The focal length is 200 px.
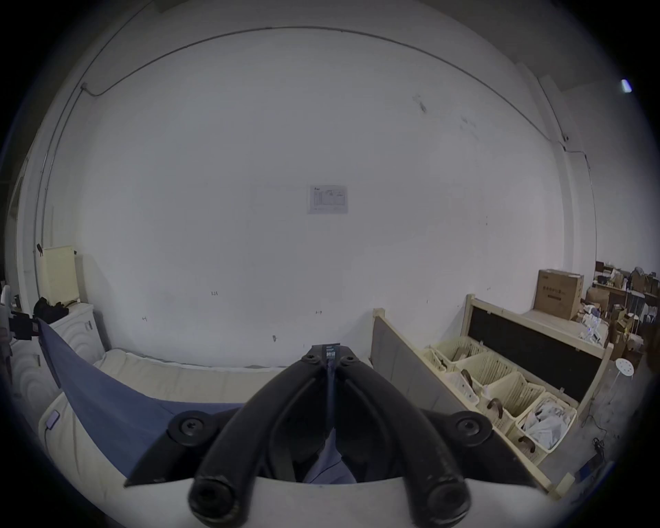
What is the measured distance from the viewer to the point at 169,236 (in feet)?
2.97

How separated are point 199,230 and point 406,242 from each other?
4.034 feet

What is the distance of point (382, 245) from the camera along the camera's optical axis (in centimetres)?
112.2

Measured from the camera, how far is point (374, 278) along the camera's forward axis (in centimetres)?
113.4

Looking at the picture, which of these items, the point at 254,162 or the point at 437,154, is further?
the point at 437,154

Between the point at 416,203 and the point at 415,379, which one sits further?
the point at 416,203

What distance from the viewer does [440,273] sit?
1.21 metres

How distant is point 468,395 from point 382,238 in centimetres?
103.3

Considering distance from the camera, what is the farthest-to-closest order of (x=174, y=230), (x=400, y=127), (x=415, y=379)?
(x=400, y=127)
(x=174, y=230)
(x=415, y=379)

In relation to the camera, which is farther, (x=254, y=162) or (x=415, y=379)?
(x=254, y=162)

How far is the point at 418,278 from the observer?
118.6 cm

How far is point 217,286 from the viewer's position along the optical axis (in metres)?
0.99

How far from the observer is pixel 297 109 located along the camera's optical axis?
937 mm

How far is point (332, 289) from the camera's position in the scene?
1100 millimetres

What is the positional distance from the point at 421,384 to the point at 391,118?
148.6 centimetres

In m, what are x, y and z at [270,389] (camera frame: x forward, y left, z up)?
(0.064, 0.023, -0.049)

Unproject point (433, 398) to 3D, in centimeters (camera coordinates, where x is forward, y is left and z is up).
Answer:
(46.9, -32.8, -42.6)

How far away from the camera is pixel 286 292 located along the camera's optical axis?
1060 mm

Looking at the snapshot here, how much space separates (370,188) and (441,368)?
1.18 meters

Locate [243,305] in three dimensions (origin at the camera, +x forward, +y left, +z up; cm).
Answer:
(102.6, 49.0, -23.1)

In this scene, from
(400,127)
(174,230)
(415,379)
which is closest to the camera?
(415,379)

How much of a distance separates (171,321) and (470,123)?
2.82m

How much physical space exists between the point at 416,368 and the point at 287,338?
750mm
